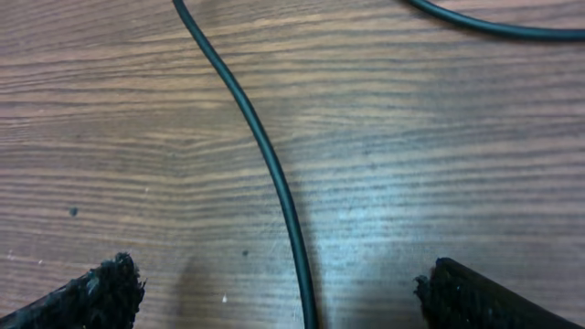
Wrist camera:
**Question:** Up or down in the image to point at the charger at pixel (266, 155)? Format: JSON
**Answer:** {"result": "up"}

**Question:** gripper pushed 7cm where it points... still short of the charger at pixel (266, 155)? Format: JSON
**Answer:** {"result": false}

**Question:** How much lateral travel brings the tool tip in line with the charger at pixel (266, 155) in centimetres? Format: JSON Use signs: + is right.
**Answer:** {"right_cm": -0.9}

